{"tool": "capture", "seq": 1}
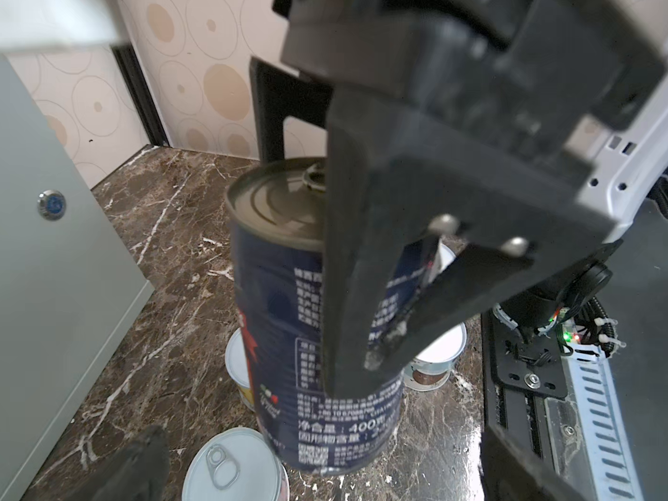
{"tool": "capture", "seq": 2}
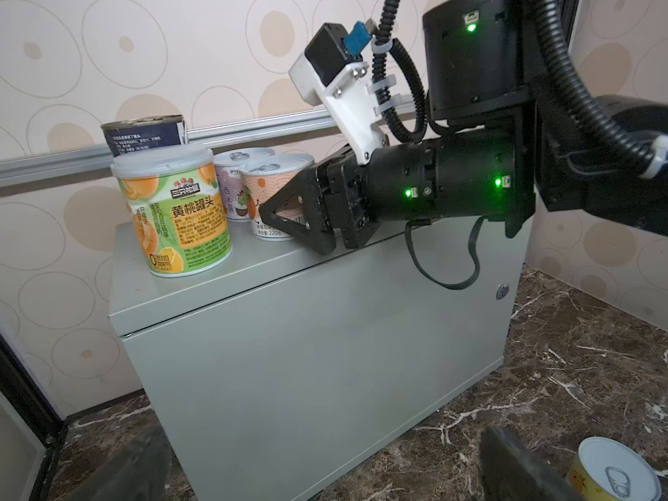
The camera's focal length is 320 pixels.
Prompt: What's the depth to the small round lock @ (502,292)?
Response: around 51.2 centimetres

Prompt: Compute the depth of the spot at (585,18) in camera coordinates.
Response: around 71.9 centimetres

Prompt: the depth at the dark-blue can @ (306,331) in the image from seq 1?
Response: around 9.4 centimetres

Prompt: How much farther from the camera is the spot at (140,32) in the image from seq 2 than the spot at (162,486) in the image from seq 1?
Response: 36.5 centimetres

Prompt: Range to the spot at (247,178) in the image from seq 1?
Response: around 11.5 centimetres

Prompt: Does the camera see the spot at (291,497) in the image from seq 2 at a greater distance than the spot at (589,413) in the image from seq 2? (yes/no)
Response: no

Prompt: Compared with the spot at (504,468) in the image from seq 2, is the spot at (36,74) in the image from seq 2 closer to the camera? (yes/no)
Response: no

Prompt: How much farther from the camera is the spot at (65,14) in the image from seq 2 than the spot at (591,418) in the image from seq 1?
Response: 8.8 centimetres

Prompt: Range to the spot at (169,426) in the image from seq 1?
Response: around 32.2 centimetres

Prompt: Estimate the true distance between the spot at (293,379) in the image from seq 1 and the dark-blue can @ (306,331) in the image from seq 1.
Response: around 2.2 centimetres

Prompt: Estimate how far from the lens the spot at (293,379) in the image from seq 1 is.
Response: around 10.6 centimetres

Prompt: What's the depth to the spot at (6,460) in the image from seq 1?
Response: around 26.5 centimetres

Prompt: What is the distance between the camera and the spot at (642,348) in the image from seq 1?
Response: around 37.8 centimetres

